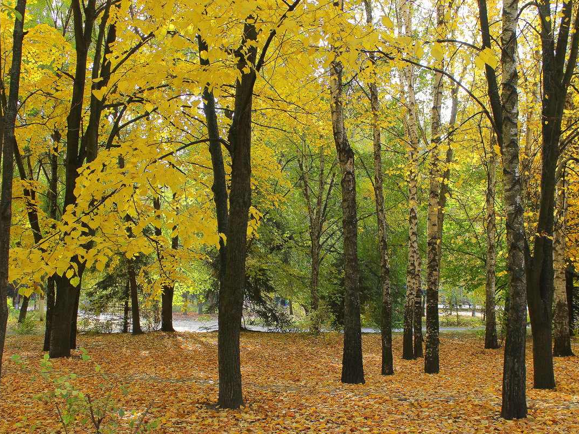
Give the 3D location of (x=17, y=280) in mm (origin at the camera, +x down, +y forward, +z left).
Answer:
(573, 3627, 2468)

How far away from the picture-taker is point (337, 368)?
9.23 m

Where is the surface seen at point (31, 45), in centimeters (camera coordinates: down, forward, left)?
(-305, 713, 459)

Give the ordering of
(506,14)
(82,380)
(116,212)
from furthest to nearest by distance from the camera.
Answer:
(82,380) > (506,14) > (116,212)

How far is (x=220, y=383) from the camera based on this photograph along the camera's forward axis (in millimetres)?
4918

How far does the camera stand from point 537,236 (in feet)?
19.2

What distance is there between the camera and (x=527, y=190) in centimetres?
852

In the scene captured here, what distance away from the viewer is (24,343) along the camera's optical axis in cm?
1172

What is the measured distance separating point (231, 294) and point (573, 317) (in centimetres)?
1546

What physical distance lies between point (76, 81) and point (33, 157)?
516cm

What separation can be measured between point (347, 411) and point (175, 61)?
5299 mm

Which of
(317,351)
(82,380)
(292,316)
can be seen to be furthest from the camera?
(292,316)

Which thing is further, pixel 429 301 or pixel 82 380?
pixel 429 301

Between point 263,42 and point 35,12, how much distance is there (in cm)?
1084

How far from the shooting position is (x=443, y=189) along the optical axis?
1292 centimetres

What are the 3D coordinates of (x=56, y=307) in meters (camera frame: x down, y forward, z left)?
(1.98, 8.68, 5.06)

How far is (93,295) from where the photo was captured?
50.5 ft

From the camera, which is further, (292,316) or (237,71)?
(292,316)

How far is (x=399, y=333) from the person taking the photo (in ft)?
59.7

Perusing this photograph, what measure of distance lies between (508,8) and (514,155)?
1.86 meters

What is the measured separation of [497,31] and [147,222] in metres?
10.9

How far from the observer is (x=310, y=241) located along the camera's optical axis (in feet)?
64.1
